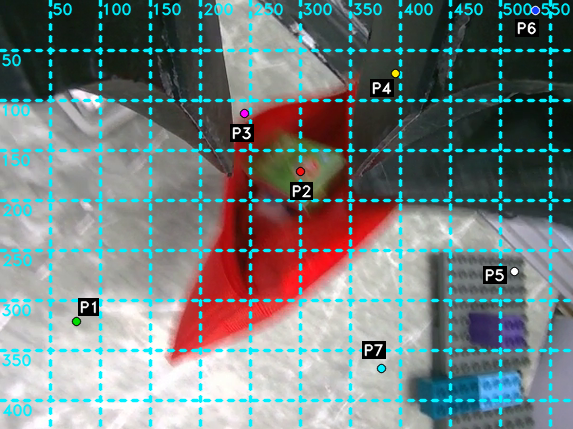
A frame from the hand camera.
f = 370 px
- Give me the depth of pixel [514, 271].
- Approx. 43.8 centimeters
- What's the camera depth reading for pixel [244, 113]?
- Approx. 34.7 centimeters
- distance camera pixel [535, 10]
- Approx. 4.8 centimeters
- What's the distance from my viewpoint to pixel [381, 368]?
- Approx. 37.2 centimeters
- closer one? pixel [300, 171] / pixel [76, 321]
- Pixel [300, 171]
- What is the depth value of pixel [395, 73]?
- Approx. 9.1 centimeters
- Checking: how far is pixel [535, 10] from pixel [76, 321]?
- Approx. 30.9 centimeters
